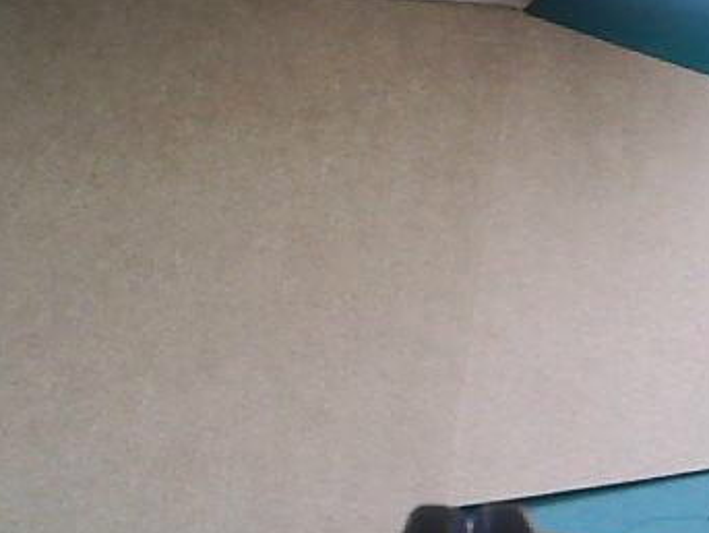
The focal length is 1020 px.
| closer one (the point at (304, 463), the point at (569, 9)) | The point at (304, 463) |
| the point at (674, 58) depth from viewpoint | 33 cm |
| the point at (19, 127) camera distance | 33 cm |
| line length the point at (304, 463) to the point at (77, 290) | 9 cm |
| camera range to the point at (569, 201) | 30 cm |
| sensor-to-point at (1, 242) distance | 31 cm |
